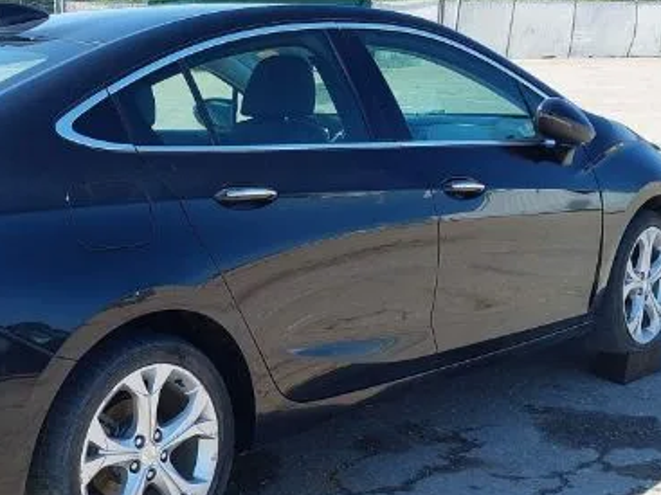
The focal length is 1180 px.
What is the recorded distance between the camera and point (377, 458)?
4.39 meters

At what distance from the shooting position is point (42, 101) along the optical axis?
3105 mm

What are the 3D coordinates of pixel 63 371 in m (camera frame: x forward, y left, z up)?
(2.90, 0.67, -0.31)

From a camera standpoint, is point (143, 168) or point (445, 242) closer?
point (143, 168)

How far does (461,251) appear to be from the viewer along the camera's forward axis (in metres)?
4.23

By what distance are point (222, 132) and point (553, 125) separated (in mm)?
1603

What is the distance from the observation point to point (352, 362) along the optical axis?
151 inches

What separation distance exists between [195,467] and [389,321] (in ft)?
3.00

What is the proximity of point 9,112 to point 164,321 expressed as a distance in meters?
0.71

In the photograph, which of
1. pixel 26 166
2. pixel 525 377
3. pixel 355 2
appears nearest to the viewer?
pixel 26 166

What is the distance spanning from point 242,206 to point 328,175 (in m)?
0.41

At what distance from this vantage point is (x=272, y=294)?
350 cm

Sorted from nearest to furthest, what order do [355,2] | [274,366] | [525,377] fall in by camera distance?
[274,366] → [355,2] → [525,377]

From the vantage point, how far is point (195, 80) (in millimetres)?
3525

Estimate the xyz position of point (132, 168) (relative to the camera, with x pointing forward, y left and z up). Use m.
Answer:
(3.18, 0.54, 0.22)

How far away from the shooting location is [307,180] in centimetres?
366

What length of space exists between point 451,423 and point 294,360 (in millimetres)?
1362

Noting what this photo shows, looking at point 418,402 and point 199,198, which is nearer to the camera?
point 199,198

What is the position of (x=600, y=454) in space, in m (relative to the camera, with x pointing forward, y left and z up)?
(4.50, -1.00, -0.77)

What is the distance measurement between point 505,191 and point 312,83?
0.91 meters

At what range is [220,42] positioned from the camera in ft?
12.1

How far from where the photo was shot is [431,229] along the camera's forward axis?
4.08 m
